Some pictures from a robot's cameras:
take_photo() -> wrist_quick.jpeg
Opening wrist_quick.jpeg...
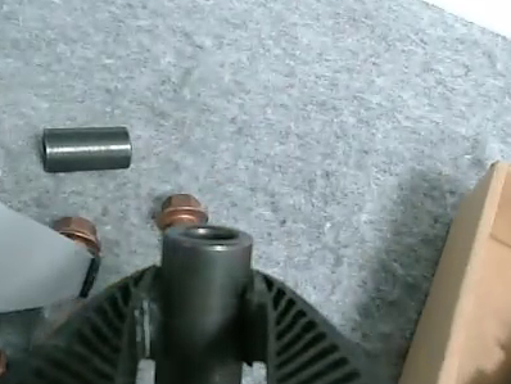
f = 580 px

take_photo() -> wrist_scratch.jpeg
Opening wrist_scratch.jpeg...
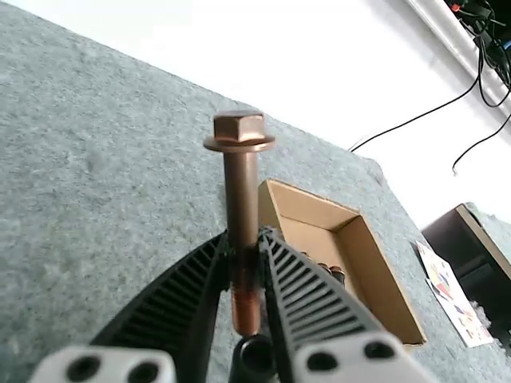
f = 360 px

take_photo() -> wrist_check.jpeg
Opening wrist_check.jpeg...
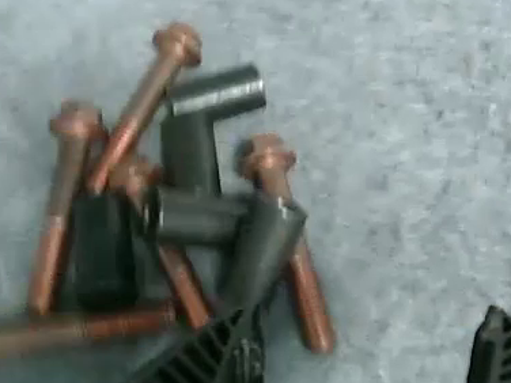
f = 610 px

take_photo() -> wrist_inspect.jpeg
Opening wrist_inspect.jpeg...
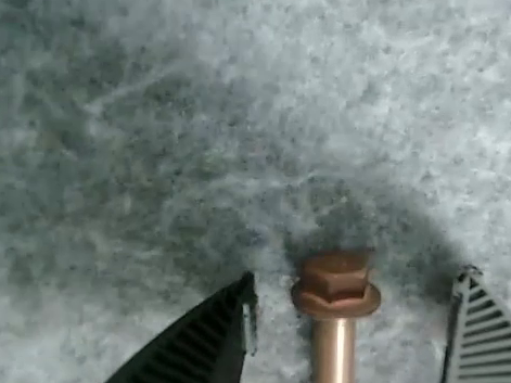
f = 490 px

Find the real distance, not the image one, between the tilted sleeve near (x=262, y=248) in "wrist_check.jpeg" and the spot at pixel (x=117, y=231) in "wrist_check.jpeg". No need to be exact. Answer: 5 centimetres
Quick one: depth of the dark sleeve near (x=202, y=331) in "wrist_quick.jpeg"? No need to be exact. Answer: 12 centimetres
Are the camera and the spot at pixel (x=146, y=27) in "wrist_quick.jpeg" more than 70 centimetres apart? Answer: nope
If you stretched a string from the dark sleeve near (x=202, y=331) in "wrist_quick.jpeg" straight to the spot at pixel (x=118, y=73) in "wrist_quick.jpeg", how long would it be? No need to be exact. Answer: 19 centimetres
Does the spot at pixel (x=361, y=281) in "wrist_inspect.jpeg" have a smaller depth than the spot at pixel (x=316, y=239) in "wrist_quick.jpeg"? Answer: yep
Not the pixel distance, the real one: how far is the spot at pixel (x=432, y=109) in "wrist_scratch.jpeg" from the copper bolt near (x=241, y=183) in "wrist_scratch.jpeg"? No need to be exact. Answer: 72 centimetres
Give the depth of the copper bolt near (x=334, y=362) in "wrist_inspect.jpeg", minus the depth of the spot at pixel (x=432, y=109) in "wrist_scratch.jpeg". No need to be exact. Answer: -60 centimetres
